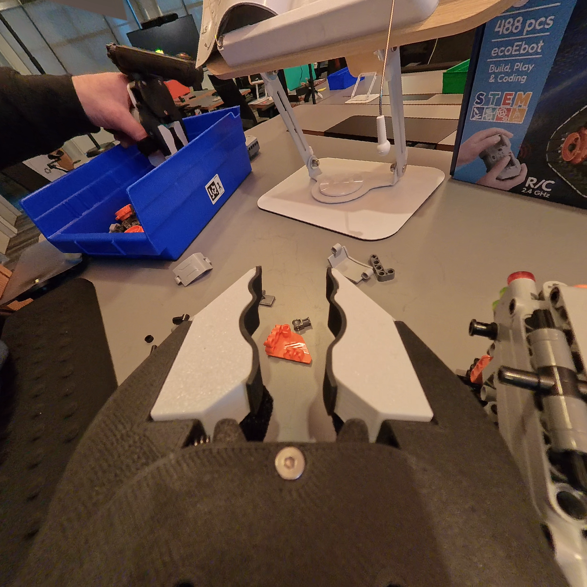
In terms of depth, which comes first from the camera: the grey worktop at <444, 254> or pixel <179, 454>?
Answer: Pixel <179, 454>
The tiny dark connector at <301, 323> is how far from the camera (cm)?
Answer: About 21.0 centimeters
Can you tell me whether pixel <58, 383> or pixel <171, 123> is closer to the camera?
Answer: Pixel <58, 383>
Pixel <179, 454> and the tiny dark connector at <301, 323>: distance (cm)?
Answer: About 16.2 centimeters
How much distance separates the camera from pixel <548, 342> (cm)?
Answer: About 6.8 centimeters
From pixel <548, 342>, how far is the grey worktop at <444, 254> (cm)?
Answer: About 18.6 centimeters
